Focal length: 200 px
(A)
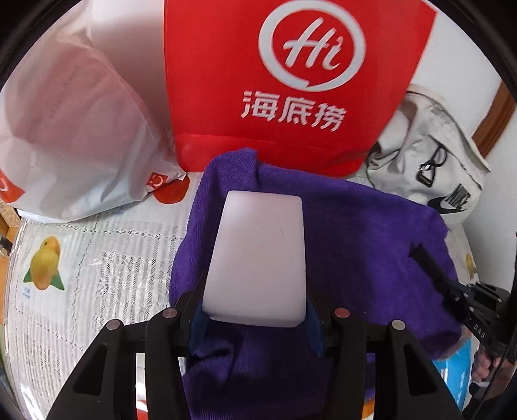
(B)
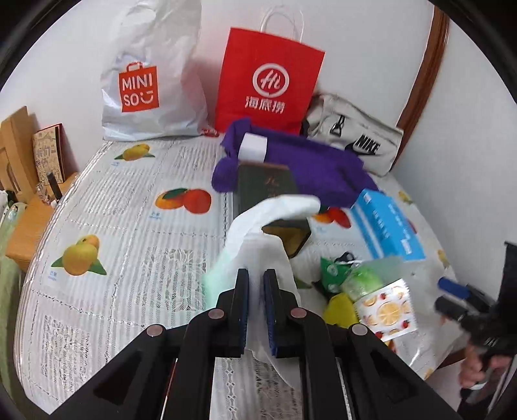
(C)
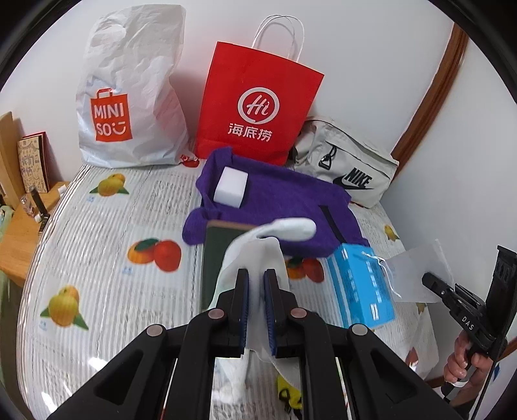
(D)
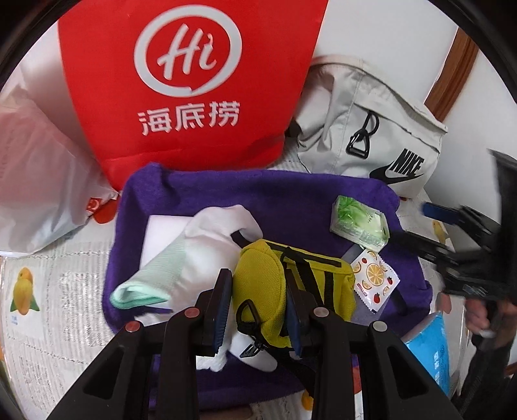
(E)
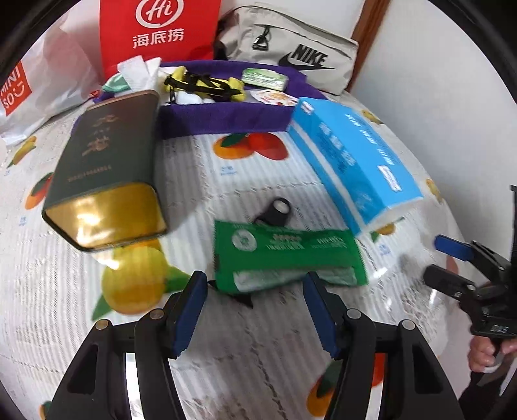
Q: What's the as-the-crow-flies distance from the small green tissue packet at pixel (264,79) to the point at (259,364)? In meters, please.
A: Straight line: 0.368 m.
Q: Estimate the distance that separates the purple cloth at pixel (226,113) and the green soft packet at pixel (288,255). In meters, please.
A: Best guess: 0.157 m.
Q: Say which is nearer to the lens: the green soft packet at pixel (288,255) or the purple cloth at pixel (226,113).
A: Looks like the green soft packet.
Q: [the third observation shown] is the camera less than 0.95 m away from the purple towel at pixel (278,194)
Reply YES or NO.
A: YES
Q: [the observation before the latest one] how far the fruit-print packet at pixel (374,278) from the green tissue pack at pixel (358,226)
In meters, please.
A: About 0.063 m apart.
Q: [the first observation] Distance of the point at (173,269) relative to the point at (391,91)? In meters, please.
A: It comes to 0.248 m.
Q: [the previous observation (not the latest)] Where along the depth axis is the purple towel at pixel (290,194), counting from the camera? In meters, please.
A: 0.231 m or so.
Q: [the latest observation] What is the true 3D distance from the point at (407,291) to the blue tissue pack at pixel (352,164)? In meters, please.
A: Estimated: 0.141 m.
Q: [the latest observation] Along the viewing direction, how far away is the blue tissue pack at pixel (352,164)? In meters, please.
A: Looks like 0.149 m.
